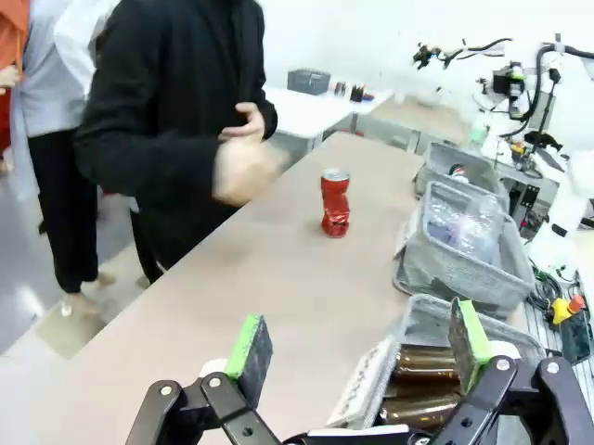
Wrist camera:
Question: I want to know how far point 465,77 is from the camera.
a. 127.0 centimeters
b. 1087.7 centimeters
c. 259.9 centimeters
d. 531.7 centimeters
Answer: c.

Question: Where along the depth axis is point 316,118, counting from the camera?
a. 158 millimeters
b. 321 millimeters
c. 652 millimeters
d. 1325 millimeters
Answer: d.

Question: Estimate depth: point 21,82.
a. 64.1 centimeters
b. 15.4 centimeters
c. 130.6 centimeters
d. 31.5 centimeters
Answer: a.

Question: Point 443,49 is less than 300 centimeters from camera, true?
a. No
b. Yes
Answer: b.

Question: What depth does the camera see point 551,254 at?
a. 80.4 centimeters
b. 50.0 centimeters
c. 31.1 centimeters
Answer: a.

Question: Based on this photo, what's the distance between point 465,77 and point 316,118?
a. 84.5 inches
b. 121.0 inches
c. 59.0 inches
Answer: a.

